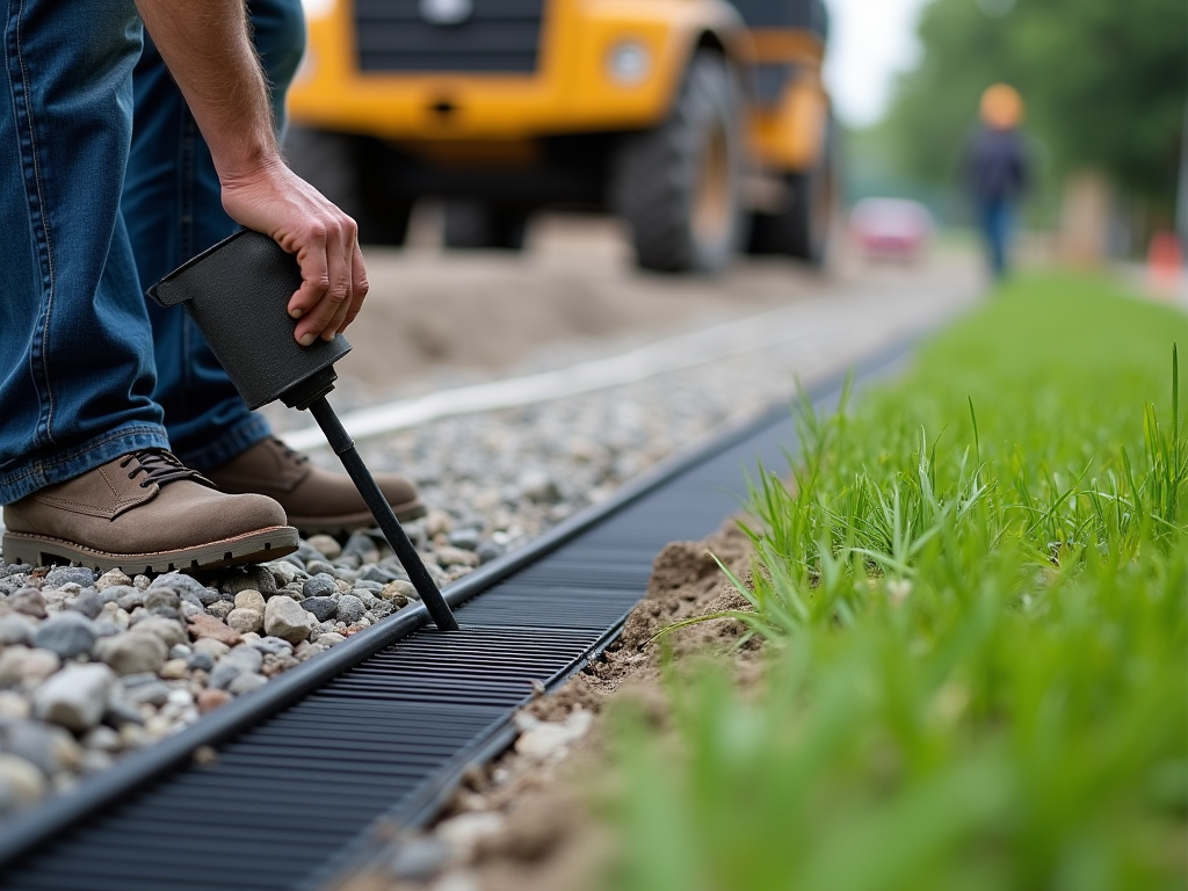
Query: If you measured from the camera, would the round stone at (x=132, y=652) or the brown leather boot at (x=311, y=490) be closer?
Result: The round stone
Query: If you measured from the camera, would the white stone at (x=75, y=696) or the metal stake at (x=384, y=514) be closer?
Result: The white stone
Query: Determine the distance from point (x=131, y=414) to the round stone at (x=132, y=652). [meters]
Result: About 0.365 m
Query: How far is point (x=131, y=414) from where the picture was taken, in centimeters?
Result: About 183.0 cm
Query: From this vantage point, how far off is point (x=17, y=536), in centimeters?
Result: About 182.8 cm
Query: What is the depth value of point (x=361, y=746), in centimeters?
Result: About 149.6 cm
